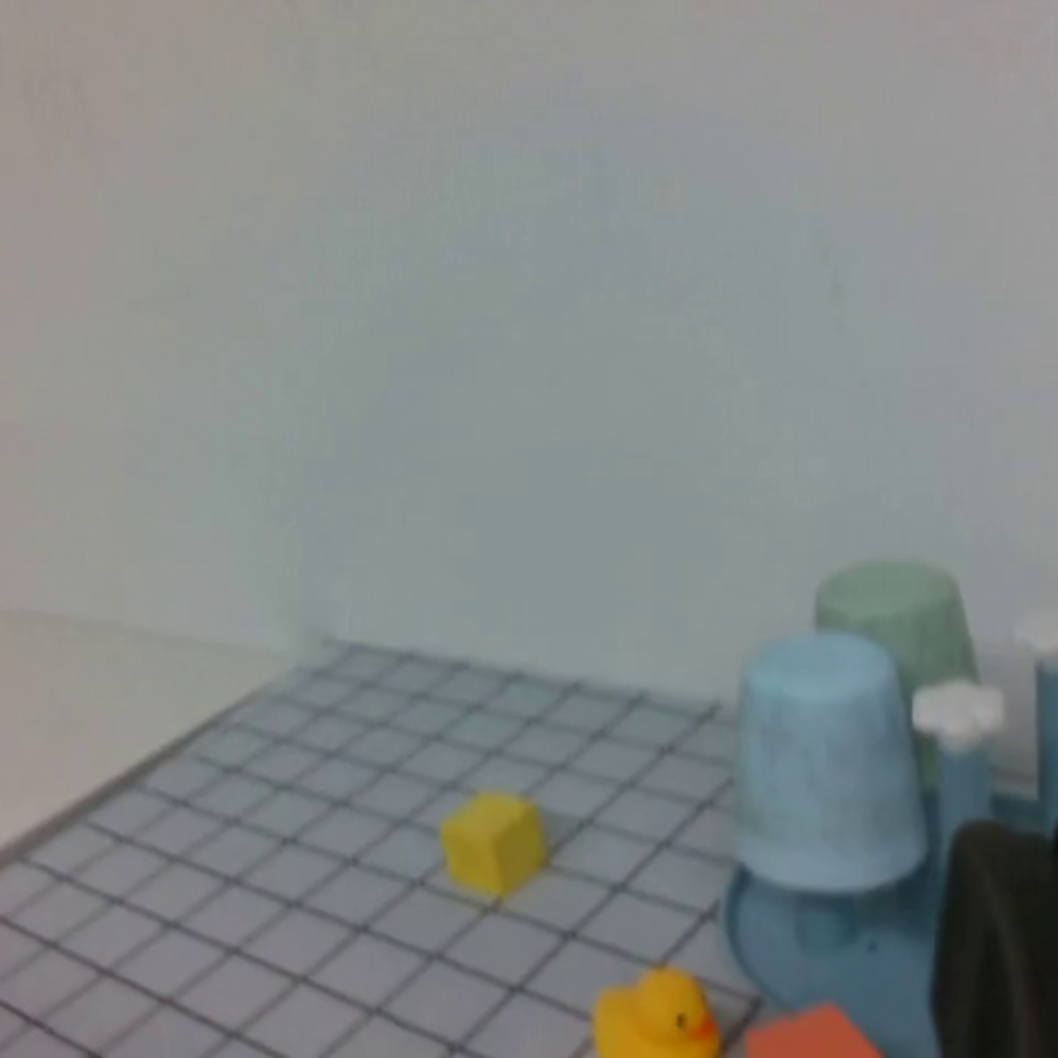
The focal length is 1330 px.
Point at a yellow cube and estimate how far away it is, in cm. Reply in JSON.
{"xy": [494, 843], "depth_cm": 56.1}
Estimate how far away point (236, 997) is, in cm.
55.4
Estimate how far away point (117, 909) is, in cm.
62.8
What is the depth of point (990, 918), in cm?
9.9
